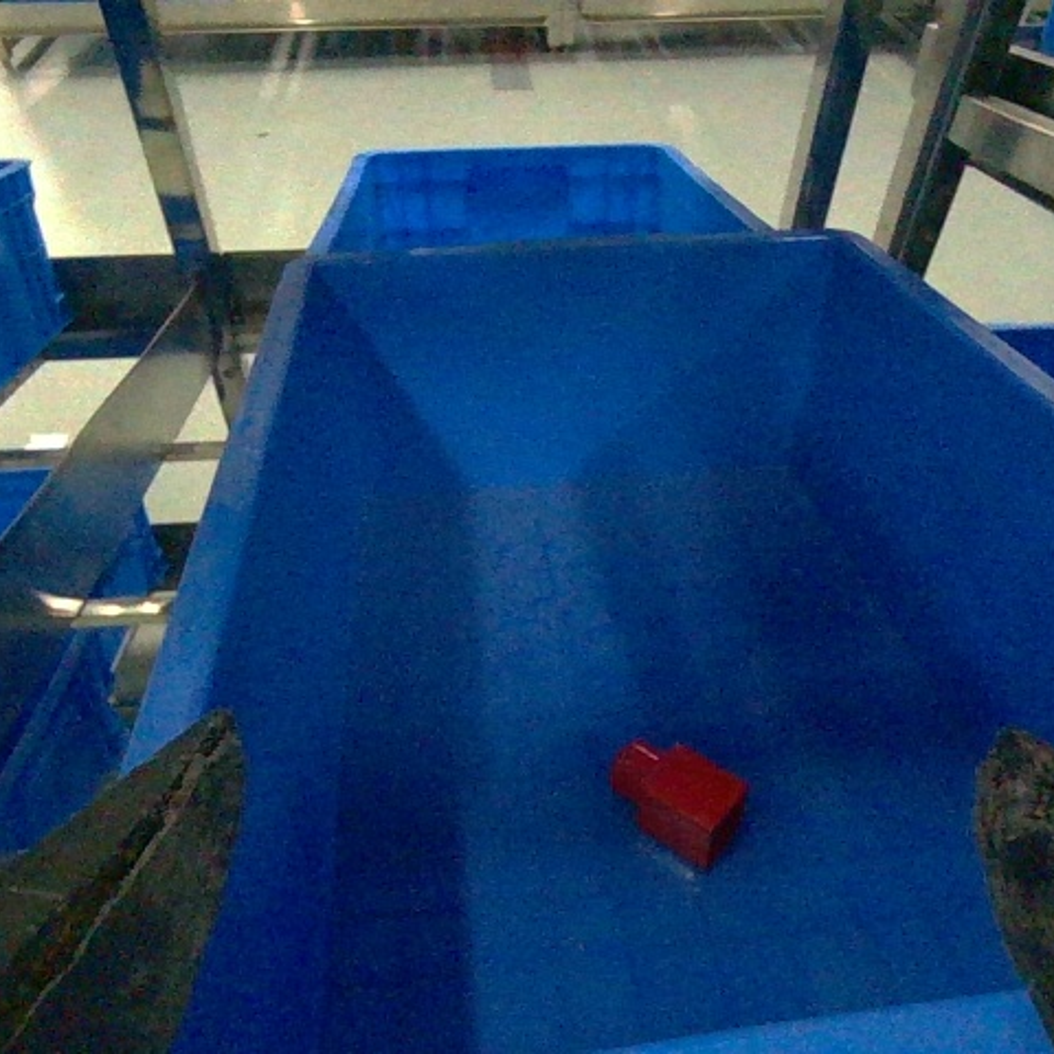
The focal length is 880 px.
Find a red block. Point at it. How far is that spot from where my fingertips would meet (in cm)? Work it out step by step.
Where the fingertips would meet: pixel (601, 745), depth ≈ 10.1 cm
Red block: pixel (684, 795), depth ≈ 37.7 cm
Ahead = object depth - fingertip depth = 37.7 - 10.1 = 27.6 cm
Right of the fingertips ≈ 6.0 cm
Down from the fingertips ≈ 8.4 cm
Distance = sqrt(ahead^2 + right^2 + down^2) = sqrt(27.6^2 + 6.0^2 + 8.4^2) = 29.5 cm
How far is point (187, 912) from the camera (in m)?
0.088
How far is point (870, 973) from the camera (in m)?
0.349
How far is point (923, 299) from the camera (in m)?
0.462
